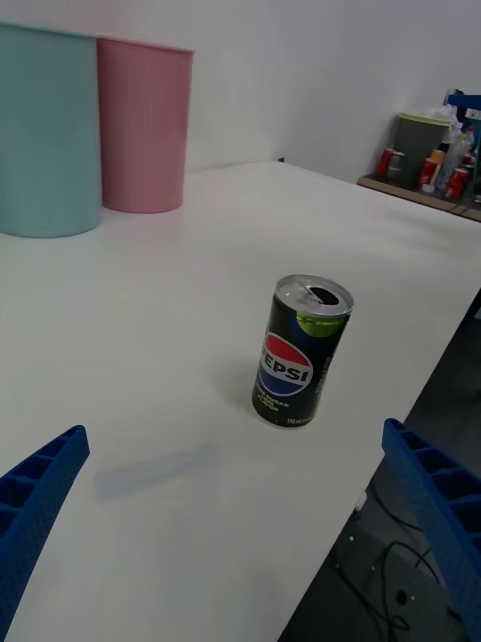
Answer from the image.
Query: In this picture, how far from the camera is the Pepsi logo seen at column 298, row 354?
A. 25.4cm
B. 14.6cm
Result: A. 25.4cm
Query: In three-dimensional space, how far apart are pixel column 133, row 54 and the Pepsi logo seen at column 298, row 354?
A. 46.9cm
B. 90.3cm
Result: A. 46.9cm
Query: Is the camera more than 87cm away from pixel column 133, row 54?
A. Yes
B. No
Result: B. No
